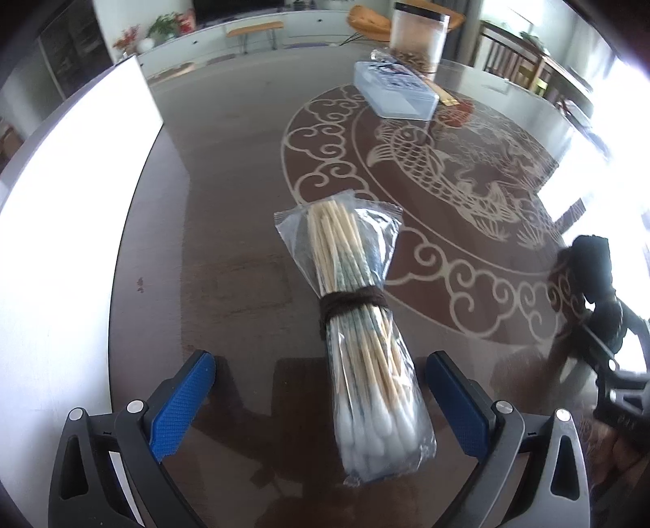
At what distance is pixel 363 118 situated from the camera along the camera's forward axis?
0.187m

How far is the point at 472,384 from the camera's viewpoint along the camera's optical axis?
0.075 m

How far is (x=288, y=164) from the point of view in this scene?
161 mm

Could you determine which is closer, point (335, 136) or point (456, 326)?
point (456, 326)

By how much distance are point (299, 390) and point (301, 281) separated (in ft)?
0.178

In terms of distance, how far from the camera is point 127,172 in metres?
0.145

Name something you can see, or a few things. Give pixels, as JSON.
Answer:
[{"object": "bench", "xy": [256, 28]}, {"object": "dark band", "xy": [352, 305]}]

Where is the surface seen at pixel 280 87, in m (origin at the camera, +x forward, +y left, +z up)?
(0.218, 0.044, 0.220)

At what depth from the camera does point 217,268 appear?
0.131 m

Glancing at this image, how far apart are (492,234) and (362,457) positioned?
157 millimetres

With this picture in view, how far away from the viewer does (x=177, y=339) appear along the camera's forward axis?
0.115 metres

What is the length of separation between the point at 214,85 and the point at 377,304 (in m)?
0.348

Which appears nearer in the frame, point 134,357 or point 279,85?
point 134,357

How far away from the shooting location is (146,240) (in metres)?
0.139

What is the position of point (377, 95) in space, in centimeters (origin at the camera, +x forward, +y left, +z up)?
(17.3, -5.2, 16.6)

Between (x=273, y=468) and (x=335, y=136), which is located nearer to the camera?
(x=273, y=468)

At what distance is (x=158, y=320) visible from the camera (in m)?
0.119

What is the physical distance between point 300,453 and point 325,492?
0.025 m
